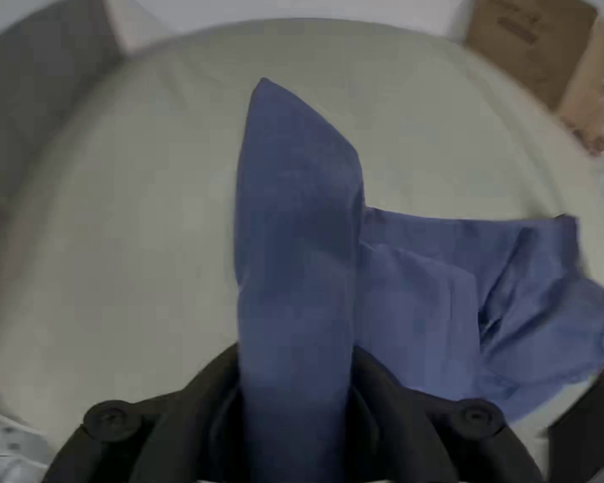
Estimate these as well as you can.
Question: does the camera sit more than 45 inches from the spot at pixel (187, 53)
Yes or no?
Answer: no

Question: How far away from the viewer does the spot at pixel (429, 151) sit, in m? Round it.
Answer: 0.27 meters

